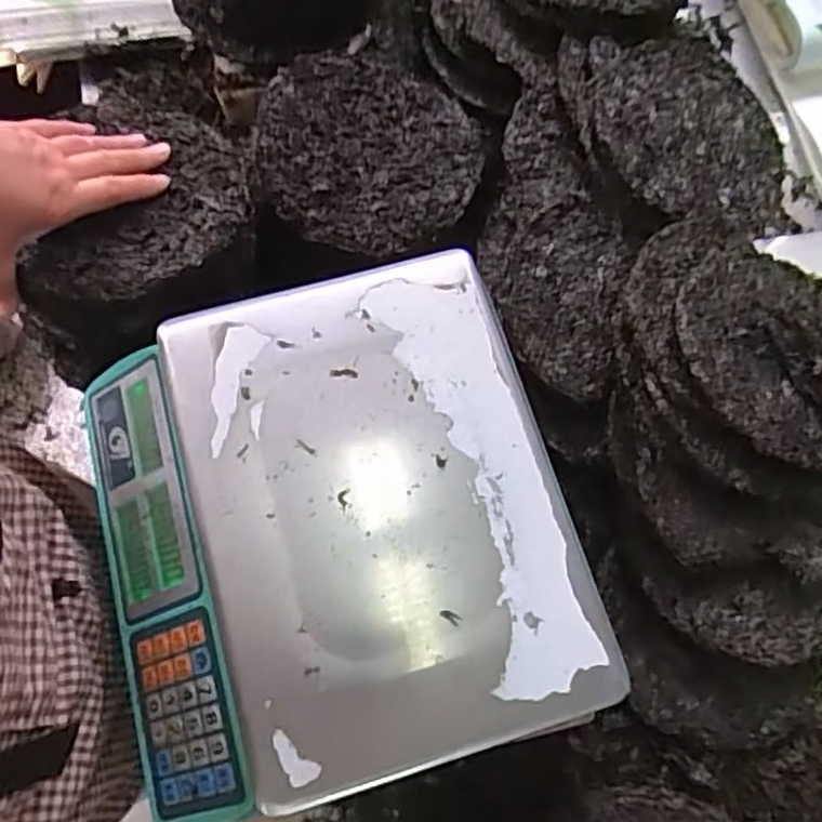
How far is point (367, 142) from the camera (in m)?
0.64
